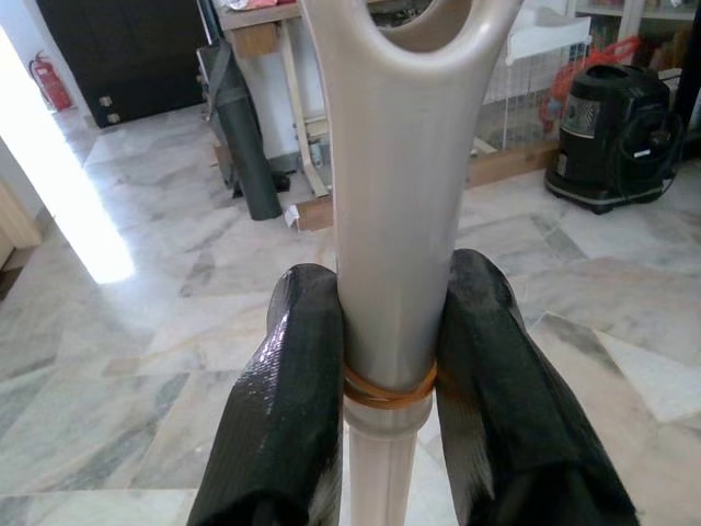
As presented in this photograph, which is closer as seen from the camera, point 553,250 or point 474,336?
point 474,336

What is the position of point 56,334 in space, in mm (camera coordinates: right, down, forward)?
(-859, 214, 1273)

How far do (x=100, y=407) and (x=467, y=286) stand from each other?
3.886 feet

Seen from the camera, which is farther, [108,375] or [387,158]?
[108,375]

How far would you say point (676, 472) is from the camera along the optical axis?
769 mm

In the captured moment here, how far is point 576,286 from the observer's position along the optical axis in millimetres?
1132

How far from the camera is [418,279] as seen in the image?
73 millimetres

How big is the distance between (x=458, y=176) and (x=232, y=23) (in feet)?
4.663

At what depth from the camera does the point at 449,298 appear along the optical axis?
0.082 m

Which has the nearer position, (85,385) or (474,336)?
(474,336)

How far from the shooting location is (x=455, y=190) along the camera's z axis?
0.069 metres

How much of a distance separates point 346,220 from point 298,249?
1.380 meters

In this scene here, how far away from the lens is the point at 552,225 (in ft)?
4.444

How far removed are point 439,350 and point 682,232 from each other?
1471 mm

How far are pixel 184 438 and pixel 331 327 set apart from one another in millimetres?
1002

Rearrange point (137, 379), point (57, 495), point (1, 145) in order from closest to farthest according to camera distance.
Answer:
point (57, 495) < point (137, 379) < point (1, 145)

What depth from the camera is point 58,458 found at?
3.099 feet

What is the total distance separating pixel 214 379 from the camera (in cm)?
105.2

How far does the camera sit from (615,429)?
0.833 m

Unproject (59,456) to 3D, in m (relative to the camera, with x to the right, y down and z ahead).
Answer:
(-0.631, 0.418, 0.947)

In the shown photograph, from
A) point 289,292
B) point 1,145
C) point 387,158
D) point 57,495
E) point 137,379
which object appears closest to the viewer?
point 387,158

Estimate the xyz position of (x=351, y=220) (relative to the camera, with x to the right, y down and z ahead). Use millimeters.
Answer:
(-1, -6, 70)

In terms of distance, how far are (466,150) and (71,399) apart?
1.271 meters
